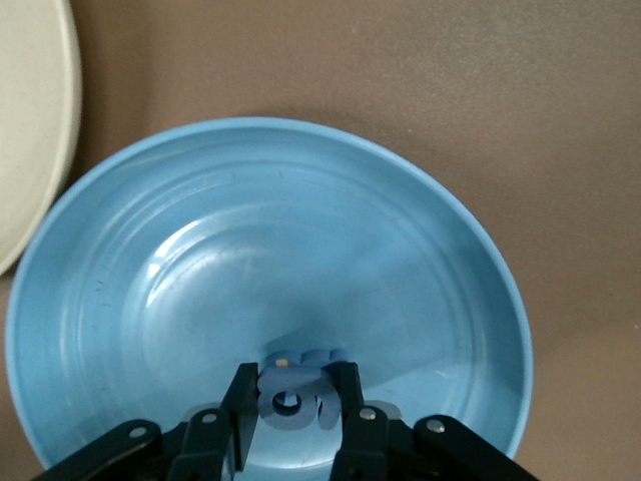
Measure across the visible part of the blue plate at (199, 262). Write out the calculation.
True span ≈ 18.1 cm
Edges: (10, 295), (515, 285)
Span in pixels = sqrt((515 - 10)^2 + (295 - 285)^2) = 505 px
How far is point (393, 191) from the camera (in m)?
0.141
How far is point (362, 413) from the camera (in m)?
0.116
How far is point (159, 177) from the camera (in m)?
0.142
